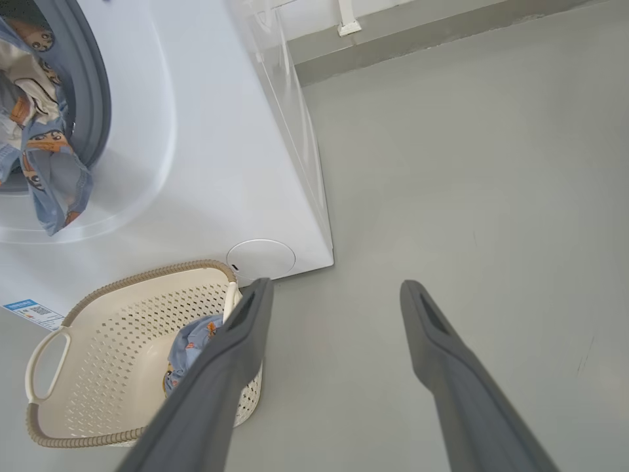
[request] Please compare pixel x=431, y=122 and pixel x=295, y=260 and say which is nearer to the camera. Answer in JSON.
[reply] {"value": "pixel x=295, y=260"}
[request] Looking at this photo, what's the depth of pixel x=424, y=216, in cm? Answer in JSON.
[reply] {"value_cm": 57.3}
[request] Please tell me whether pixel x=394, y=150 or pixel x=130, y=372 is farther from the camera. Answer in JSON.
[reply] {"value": "pixel x=394, y=150"}
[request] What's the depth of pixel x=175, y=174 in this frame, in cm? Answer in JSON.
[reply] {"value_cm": 37.7}
